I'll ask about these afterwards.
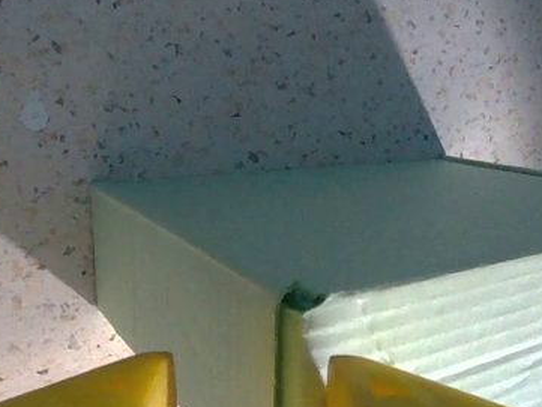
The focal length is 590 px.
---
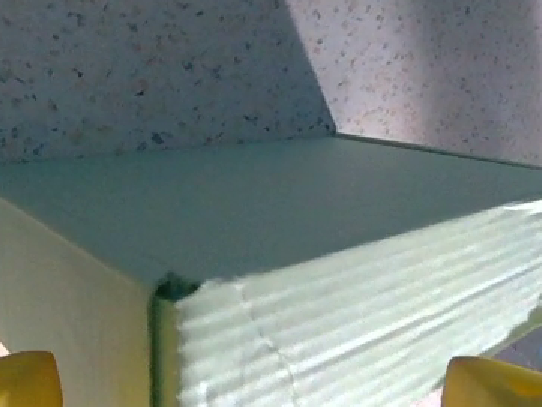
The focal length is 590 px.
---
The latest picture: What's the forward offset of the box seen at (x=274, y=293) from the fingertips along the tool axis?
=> 0.6 centimetres
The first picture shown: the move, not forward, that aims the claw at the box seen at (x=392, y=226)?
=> right by 3.2 centimetres / up by 0.2 centimetres
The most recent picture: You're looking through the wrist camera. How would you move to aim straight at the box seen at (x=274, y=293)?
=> right by 0.4 centimetres / up by 1.4 centimetres
